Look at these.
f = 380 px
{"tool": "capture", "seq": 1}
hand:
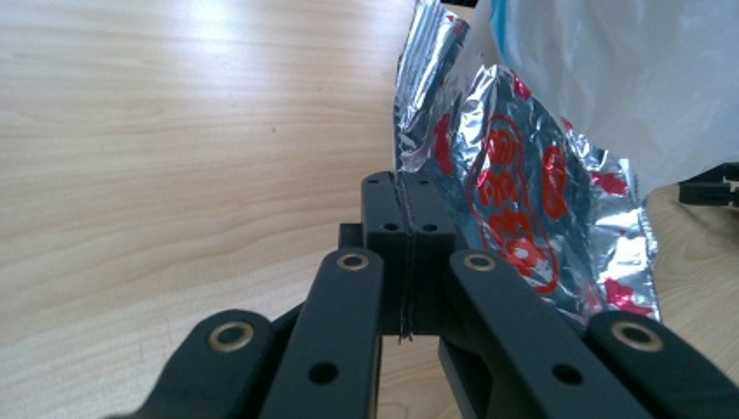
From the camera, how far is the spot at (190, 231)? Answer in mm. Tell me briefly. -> That's 214 mm.
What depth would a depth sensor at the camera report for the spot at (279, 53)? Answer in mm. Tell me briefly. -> The depth is 363 mm.
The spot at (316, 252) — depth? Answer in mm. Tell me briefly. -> Maybe 232 mm.
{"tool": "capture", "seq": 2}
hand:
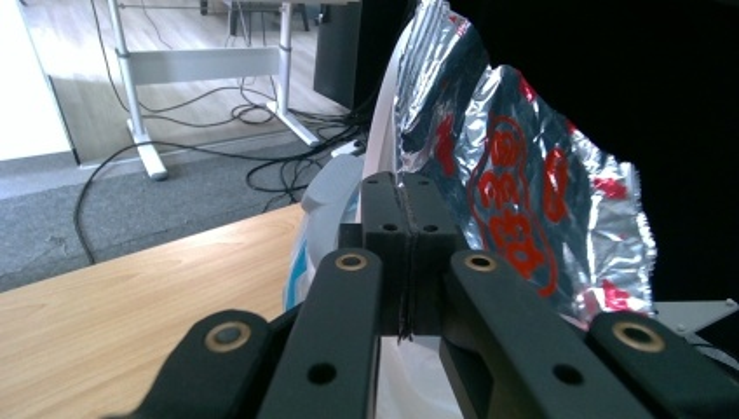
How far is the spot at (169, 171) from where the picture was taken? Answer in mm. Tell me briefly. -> Roughly 1651 mm from the viewpoint.
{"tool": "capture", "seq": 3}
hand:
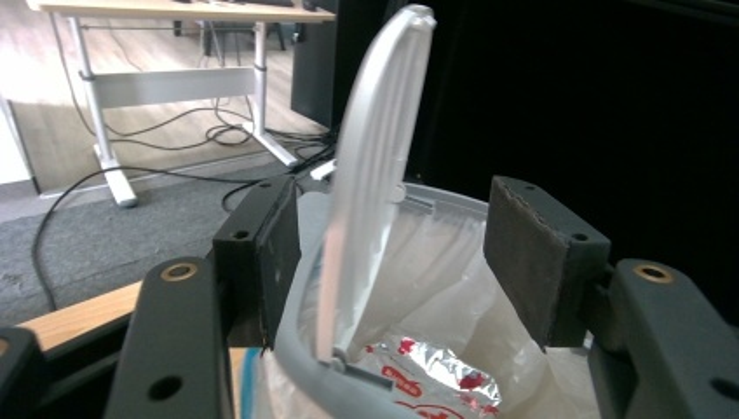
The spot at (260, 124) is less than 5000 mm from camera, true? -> yep
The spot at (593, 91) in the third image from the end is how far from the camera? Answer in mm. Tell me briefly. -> Its depth is about 234 mm.
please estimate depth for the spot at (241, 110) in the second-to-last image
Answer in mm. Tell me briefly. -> About 2198 mm.
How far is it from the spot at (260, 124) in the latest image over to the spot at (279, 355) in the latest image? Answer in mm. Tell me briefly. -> Just about 2114 mm.
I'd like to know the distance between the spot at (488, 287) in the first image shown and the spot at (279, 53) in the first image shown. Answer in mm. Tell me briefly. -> approx 353 mm
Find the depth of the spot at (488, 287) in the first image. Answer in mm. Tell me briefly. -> It's about 71 mm away.
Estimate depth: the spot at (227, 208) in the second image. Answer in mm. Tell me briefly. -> Around 1534 mm.
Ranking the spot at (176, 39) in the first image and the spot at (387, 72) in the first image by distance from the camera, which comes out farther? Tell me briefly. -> Farther: the spot at (387, 72) in the first image
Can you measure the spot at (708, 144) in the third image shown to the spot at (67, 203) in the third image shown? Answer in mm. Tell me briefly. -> Close to 2063 mm.
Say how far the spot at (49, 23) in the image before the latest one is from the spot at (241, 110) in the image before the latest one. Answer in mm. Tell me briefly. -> My estimate is 1796 mm.
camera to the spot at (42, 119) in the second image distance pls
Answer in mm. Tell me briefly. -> Estimated at 1426 mm.
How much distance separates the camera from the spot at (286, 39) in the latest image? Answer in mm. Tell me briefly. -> It's about 3725 mm away.
